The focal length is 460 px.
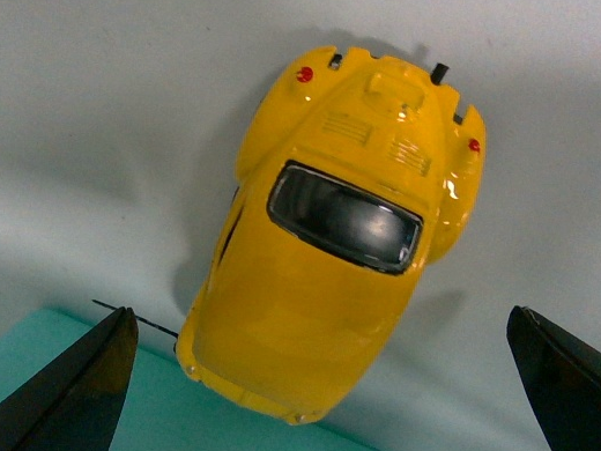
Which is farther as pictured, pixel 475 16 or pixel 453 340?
pixel 453 340

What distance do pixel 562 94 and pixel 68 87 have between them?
0.353 feet

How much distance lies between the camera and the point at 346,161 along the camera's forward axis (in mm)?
79

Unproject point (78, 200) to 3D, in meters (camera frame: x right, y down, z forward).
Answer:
(-0.063, -0.007, 0.126)

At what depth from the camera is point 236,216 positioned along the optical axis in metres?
0.088

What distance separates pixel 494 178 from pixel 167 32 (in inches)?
2.97

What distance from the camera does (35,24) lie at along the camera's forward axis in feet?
0.332

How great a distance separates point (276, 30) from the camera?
9.0cm

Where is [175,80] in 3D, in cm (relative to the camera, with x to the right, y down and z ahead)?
(-2.8, -3.2, 10.1)

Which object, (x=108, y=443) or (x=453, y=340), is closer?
(x=108, y=443)

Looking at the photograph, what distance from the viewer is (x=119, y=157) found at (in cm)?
11.5

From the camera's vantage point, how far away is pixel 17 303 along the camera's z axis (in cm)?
15.9

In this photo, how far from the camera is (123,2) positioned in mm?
94

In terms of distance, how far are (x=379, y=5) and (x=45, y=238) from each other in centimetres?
11.6

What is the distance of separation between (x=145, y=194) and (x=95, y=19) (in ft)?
0.144

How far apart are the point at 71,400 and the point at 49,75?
77 mm

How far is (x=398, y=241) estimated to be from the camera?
8.0 cm

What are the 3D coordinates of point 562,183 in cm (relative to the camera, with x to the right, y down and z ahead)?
(5.4, -0.9, 9.7)

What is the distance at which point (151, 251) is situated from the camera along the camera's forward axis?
13.0 centimetres

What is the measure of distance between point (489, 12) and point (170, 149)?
7.4 centimetres
